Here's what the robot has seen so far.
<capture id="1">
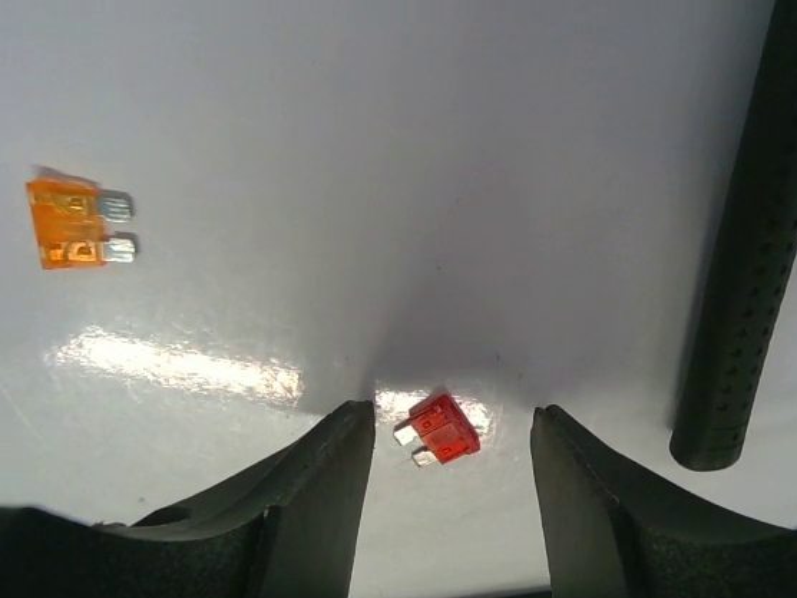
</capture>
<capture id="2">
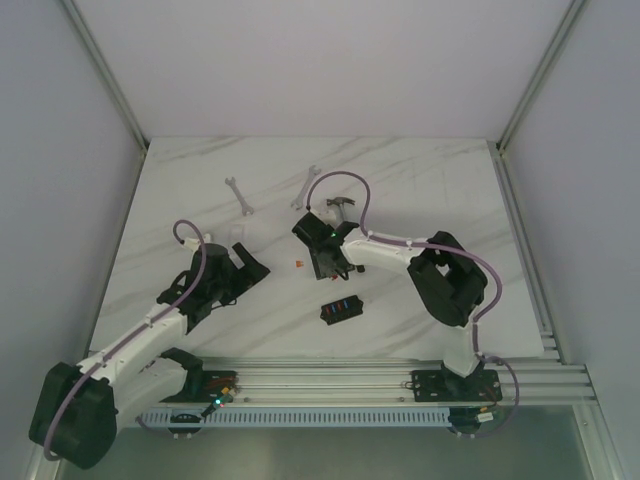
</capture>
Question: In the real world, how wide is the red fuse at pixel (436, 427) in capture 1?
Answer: 0.8 inches

